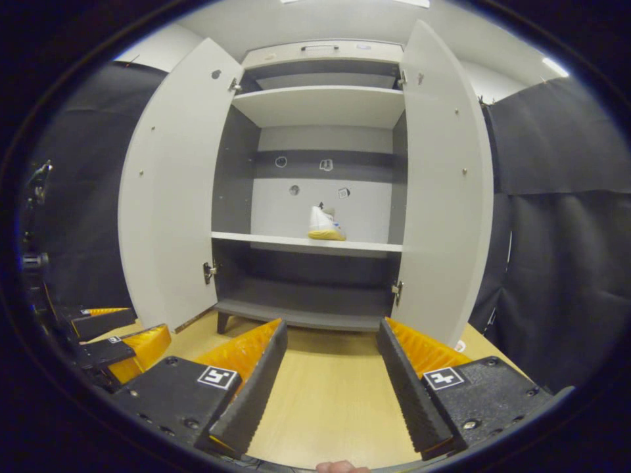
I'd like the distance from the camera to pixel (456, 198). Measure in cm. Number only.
20.8
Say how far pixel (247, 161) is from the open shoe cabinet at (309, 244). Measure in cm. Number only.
43.9
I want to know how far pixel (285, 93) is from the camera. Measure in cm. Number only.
44.5
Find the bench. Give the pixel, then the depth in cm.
Not in this picture.
